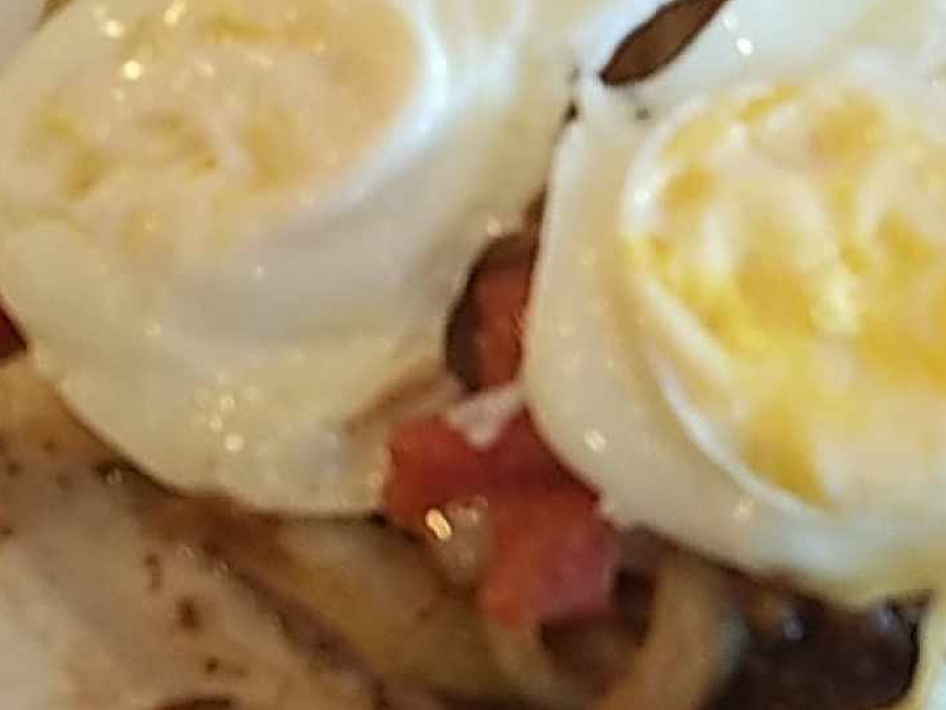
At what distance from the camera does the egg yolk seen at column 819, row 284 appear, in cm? about 36.7 cm
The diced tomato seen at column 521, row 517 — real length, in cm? about 3.1 cm
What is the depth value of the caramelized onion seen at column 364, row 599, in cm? about 39.5 cm
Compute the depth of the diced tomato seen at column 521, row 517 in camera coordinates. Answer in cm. about 38.4 cm
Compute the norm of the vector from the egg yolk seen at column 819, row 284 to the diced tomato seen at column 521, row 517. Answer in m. about 0.046 m
